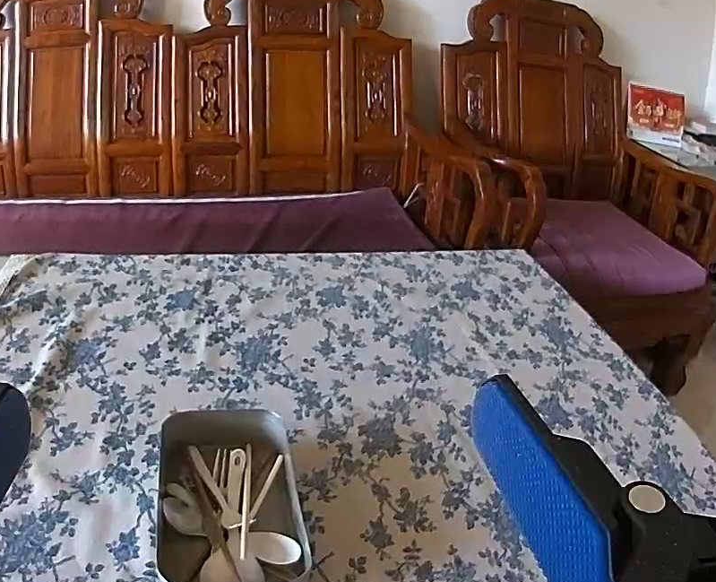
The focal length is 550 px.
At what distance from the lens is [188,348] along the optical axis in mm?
714

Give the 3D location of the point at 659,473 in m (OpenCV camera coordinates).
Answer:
(0.378, 0.227, 0.579)

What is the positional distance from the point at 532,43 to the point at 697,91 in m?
0.878

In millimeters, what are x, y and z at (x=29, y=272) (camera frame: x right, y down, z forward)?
(-561, -22, 827)

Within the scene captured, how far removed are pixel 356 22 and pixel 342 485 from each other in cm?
136.4

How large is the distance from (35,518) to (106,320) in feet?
1.200

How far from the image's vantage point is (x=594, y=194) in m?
1.800

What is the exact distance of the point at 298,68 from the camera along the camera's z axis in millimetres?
1497

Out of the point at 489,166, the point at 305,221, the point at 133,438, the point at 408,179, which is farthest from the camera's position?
the point at 408,179

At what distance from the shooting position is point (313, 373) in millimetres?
705

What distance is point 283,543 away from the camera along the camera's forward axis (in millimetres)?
452

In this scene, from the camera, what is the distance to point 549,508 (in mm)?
91

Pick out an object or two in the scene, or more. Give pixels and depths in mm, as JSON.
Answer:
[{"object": "armchair", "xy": [595, 195], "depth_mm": 1801}, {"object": "blue-flowered tablecloth", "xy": [344, 338], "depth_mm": 779}]

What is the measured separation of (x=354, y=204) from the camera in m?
1.527

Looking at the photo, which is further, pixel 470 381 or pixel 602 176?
pixel 602 176

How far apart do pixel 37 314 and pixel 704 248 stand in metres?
1.679

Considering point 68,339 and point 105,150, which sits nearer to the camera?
point 68,339

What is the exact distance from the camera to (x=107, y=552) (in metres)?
0.426
